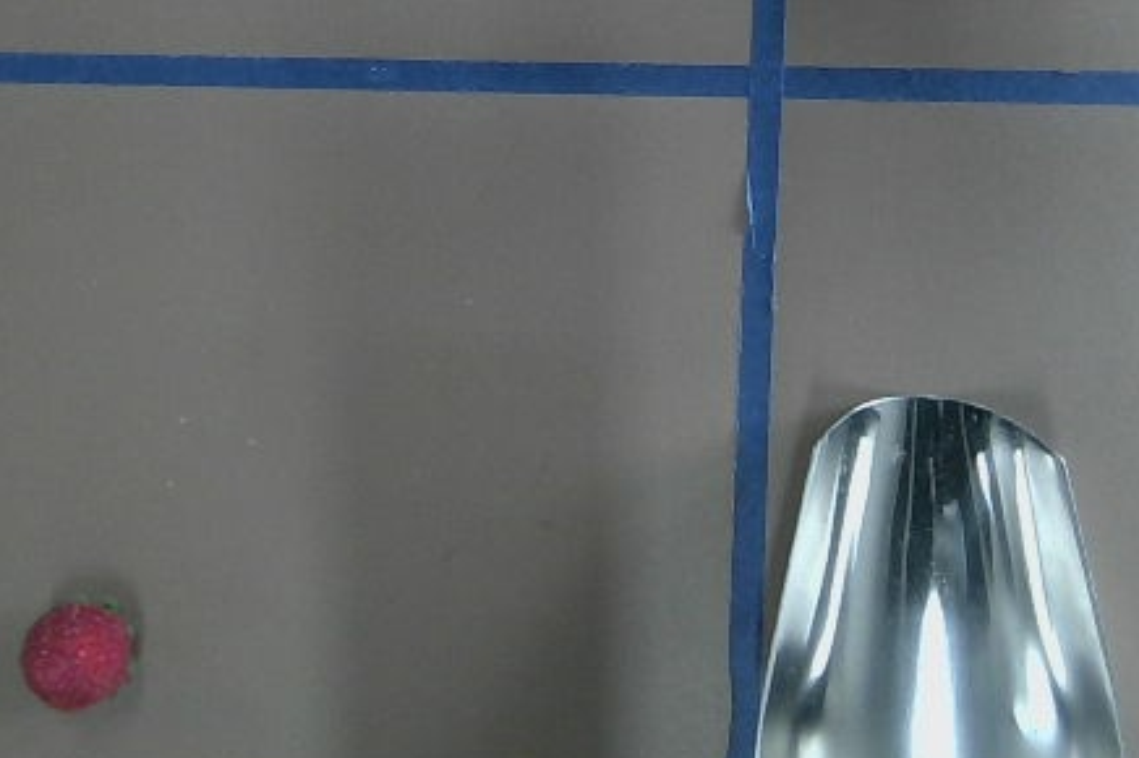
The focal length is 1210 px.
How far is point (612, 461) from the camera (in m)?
0.371
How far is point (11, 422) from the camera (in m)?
0.390
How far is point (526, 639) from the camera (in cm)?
37.2
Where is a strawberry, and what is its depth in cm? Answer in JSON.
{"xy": [74, 654], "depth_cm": 36.2}
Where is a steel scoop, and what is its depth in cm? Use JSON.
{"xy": [933, 665], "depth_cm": 33.9}
